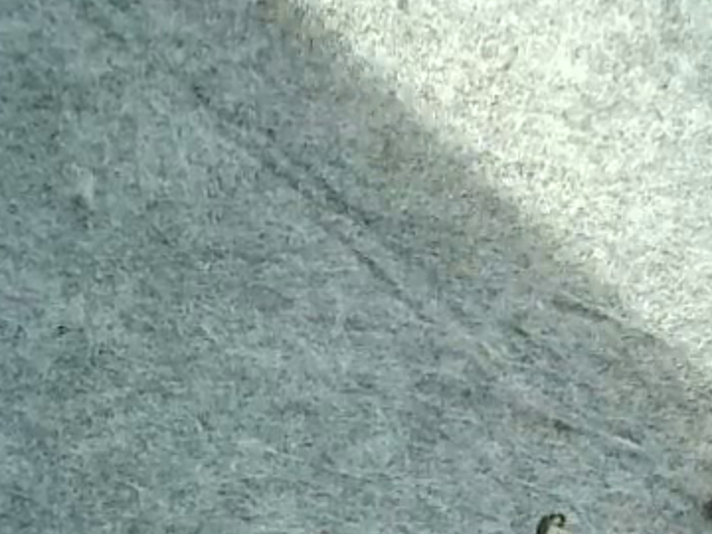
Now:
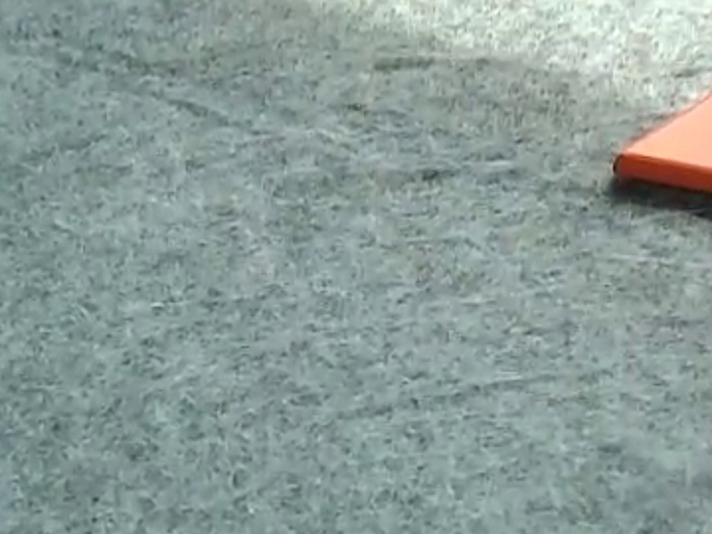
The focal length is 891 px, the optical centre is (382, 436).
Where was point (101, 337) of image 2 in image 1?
[207, 460]
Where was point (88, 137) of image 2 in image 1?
[264, 254]
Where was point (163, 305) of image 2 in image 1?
[275, 452]
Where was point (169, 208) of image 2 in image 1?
[314, 358]
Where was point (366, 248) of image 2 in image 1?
[480, 474]
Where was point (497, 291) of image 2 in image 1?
out of view
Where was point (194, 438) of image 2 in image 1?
out of view
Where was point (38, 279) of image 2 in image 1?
[166, 377]
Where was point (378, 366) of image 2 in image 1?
out of view
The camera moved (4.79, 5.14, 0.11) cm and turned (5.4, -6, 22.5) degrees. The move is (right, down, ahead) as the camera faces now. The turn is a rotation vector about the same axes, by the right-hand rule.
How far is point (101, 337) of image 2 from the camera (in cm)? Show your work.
Same point in image 1: (207, 460)
Lens distortion: small
With the camera's turn undone = (207, 460) rotated by (-5.4, 6, -22.5) degrees = (337, 589)
Shift in y = 589 - 337 = 252 px
Pixels from centre = 589 - 436 = 153 px
Depth = (focal length * move down - pixels from centre * move ahead) / shift = (891 * 5.14 - 153 * 0.11) / 252 = (4579.74 - 16.83) / 252 = 4562.91 / 252 = 18.1 cm
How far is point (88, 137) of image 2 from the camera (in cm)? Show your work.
Same point in image 1: (264, 254)
Lens distortion: small
With the camera's turn undone = (264, 254) rotated by (-5.4, 6, -22.5) degrees = (314, 379)
Shift in y = 379 - 137 = 242 px
Pixels from centre = 379 - 436 = -57 px
Depth = (focal length * move down - pixels from centre * move ahead) / shift = (891 * 5.14 - (-57) * 0.11) / 242 = (4579.74 - (-6.27)) / 242 = 4586.01 / 242 = 19.0 cm
